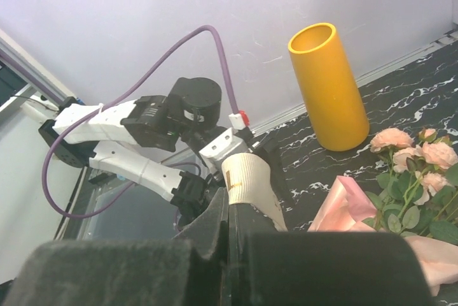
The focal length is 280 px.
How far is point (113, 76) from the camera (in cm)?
77.5
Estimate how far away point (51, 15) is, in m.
0.656
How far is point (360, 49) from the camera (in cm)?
78.5
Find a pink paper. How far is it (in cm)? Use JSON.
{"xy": [448, 261], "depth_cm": 37.5}
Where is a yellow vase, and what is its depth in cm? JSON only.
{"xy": [331, 97], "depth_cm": 53.3}
